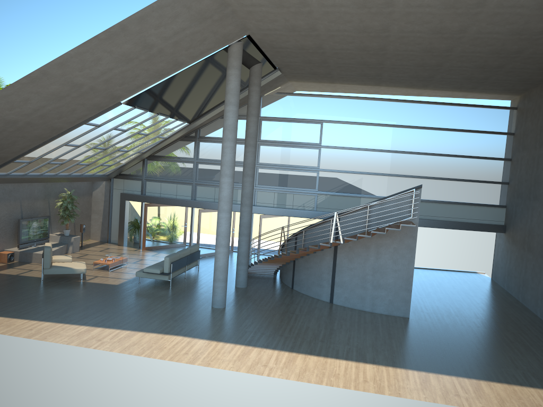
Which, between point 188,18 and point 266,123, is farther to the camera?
point 266,123

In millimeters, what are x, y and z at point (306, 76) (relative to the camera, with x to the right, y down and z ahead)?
(1245, -4503, 16605)

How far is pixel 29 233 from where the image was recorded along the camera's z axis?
16.7m

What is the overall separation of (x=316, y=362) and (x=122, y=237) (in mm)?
13151

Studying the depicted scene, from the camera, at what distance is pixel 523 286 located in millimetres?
15356

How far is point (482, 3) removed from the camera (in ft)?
28.7

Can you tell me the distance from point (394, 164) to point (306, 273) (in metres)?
6.24

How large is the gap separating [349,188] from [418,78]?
472 cm

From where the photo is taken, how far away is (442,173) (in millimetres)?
17912

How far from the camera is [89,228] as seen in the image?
2108 cm

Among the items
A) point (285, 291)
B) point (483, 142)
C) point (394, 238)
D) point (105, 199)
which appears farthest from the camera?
point (105, 199)

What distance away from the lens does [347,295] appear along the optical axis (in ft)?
43.8

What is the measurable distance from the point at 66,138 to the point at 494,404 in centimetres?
1226

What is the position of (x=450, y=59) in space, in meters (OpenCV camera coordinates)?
(4.95, -3.97, 12.96)

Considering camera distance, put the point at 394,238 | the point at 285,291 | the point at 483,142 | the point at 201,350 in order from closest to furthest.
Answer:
the point at 201,350, the point at 394,238, the point at 285,291, the point at 483,142

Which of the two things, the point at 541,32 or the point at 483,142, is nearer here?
the point at 541,32

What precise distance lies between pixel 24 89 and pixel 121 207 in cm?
1084

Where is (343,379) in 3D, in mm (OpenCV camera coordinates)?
(1322, 3245, 8654)

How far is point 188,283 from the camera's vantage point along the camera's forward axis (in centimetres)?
1472

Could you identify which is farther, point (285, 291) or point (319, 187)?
point (319, 187)

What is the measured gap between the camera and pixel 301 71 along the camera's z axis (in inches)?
628

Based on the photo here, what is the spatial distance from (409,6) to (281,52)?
5000 millimetres

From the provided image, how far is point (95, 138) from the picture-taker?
47.4ft
